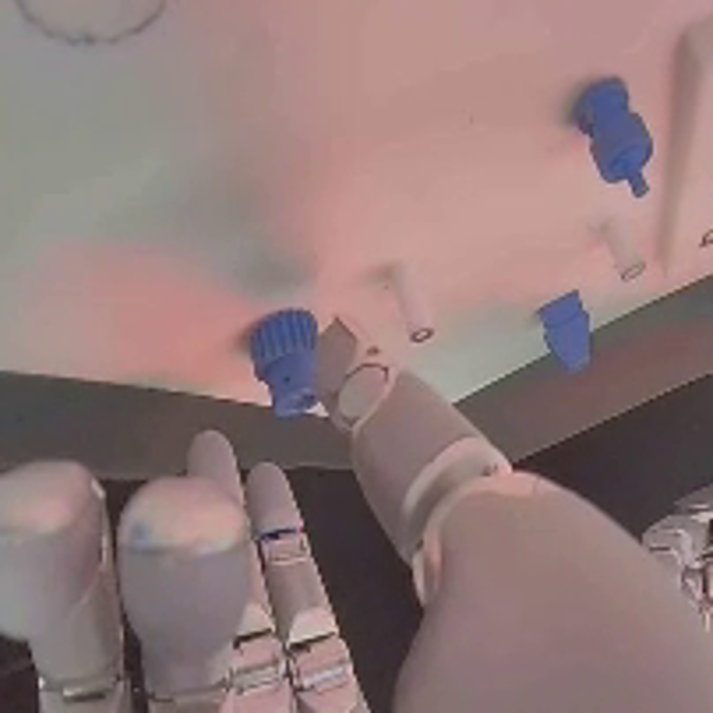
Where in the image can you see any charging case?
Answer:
I don't see the charging case anywhere in the frame.
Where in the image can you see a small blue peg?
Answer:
(287, 354)
